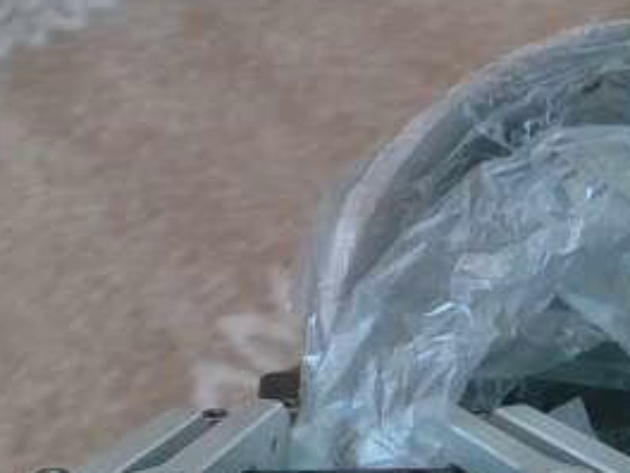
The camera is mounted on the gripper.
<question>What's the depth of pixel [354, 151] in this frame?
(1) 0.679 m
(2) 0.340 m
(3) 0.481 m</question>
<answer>1</answer>
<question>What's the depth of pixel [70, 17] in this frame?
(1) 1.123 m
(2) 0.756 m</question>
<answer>2</answer>
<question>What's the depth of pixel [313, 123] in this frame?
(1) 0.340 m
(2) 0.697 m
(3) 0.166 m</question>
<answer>2</answer>
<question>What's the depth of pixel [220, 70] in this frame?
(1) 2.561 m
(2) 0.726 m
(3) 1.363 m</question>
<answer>2</answer>
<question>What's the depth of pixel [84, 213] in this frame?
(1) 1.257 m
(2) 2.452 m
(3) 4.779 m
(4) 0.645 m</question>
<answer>4</answer>
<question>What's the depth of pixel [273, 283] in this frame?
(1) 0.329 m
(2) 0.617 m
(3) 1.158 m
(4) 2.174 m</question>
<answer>2</answer>
